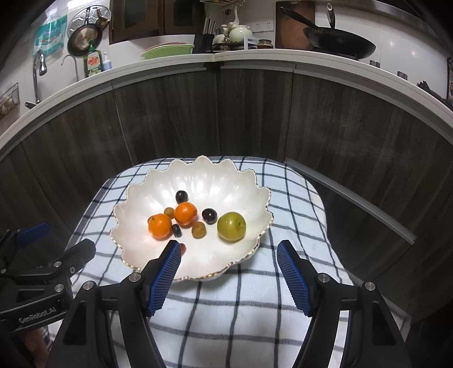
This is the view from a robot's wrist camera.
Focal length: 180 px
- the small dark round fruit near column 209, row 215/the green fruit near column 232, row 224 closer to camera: green fruit
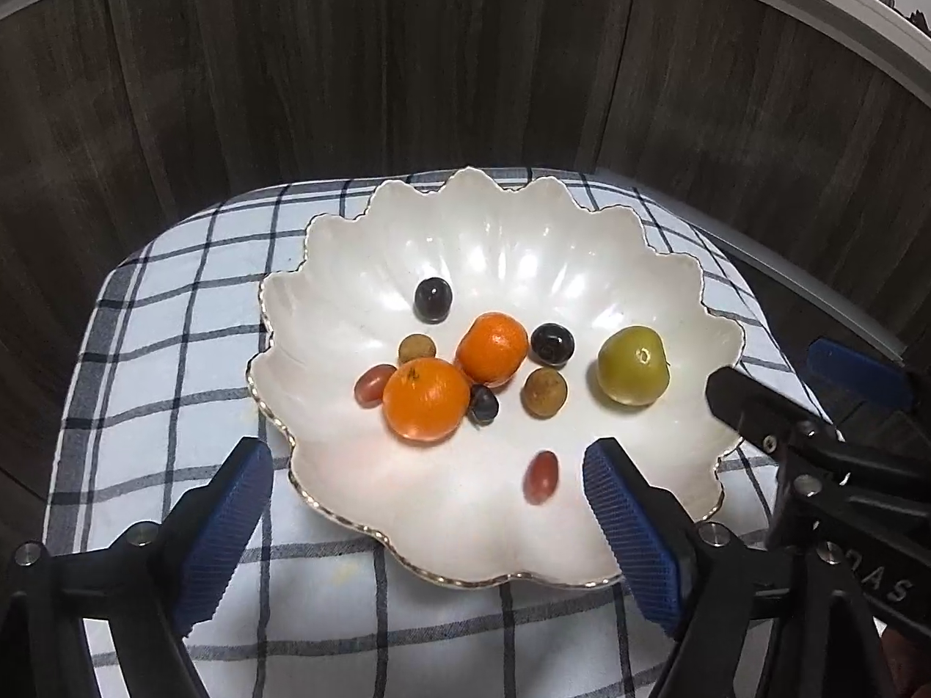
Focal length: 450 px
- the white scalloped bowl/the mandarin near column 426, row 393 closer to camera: mandarin
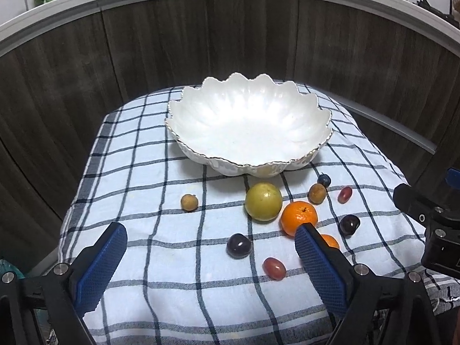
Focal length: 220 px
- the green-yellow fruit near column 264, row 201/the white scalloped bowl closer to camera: green-yellow fruit
